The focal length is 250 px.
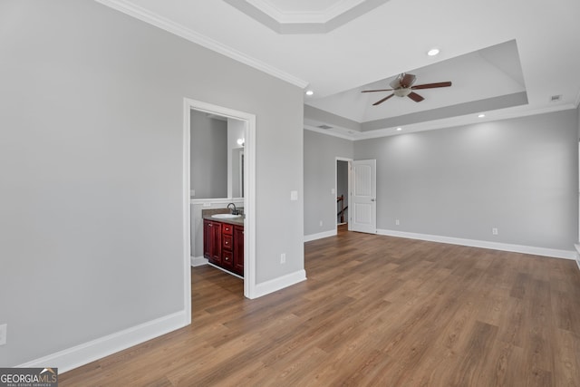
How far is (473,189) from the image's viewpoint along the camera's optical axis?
5.63 meters

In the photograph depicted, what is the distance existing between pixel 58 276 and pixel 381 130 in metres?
6.67

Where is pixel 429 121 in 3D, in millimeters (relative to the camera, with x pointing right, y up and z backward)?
(3207, 1651, -5773)

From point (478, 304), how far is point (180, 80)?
4045mm

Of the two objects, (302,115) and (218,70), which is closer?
(218,70)

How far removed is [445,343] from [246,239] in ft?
7.22

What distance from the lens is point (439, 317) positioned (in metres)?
2.63

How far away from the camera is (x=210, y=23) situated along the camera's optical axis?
229 centimetres

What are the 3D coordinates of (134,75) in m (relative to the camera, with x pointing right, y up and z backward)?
(-1.31, 0.99, -2.11)

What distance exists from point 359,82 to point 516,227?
4.56 m

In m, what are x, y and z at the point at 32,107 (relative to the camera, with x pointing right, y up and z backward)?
(-1.74, 0.58, -1.69)

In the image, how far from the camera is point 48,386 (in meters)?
1.67

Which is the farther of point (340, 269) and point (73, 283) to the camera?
point (340, 269)

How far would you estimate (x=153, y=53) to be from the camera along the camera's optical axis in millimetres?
2215

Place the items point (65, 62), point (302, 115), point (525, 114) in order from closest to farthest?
1. point (65, 62)
2. point (302, 115)
3. point (525, 114)

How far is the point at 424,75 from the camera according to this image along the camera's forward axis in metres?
5.07

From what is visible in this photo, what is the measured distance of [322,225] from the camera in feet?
22.1

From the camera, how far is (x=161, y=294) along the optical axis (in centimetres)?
230

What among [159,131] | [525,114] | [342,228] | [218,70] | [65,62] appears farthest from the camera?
[342,228]

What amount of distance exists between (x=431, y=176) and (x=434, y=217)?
103cm

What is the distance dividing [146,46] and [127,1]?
32 centimetres

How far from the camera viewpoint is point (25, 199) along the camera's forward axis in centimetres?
168

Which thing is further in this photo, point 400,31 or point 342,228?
point 342,228
